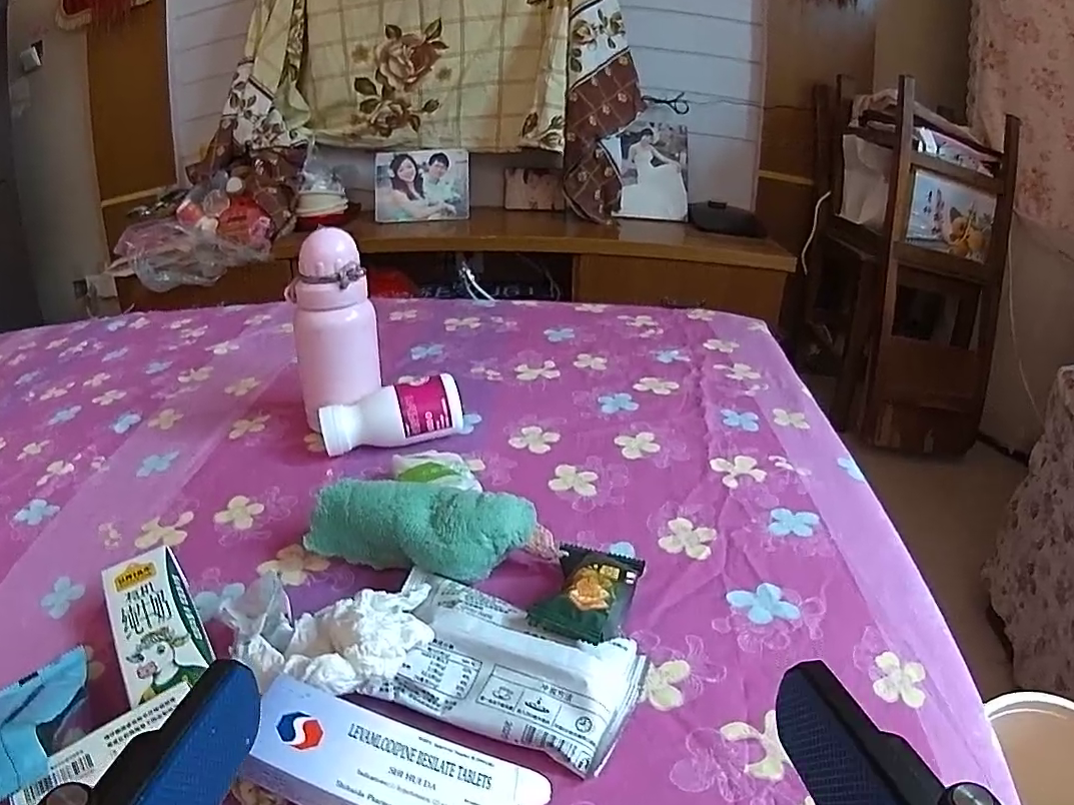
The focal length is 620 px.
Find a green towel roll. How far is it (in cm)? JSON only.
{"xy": [428, 529], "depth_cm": 33.5}
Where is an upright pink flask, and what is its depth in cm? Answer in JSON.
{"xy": [335, 338], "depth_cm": 45.6}
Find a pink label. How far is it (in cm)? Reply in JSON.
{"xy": [427, 408], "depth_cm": 46.5}
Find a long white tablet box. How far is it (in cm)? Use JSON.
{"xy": [393, 779], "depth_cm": 21.7}
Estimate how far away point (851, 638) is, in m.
0.315
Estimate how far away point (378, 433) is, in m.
0.466
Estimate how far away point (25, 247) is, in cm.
145.0
